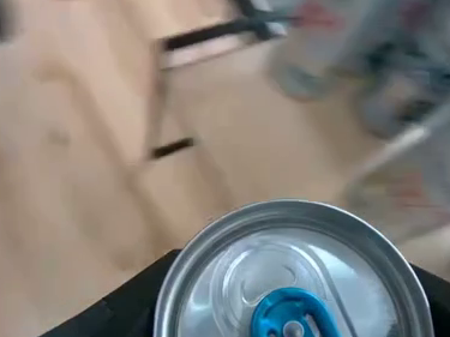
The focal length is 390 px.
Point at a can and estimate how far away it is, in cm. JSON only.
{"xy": [294, 313], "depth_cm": 7.4}
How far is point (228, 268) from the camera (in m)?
0.08
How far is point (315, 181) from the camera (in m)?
0.30
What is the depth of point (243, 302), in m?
0.08
